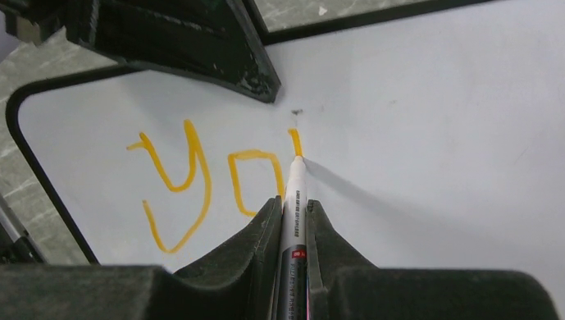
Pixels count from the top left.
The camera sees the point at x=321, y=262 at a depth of 8.3cm.
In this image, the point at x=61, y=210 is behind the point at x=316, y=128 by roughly 3.4cm.
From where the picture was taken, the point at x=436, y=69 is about 16.8cm away.
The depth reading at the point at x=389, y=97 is 17.6cm.
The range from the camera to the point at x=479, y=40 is 16.1cm.
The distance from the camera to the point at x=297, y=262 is 11.4cm.
